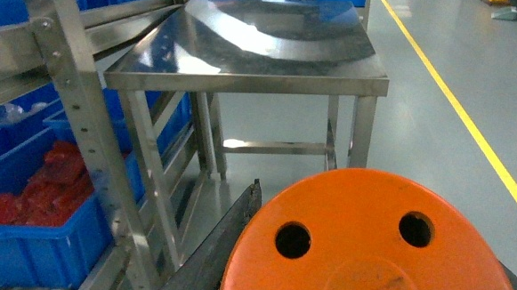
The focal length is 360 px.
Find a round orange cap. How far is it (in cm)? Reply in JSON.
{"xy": [355, 276], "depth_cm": 6.6}
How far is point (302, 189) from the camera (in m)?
0.071
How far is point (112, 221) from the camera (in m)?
0.799
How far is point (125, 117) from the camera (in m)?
0.737
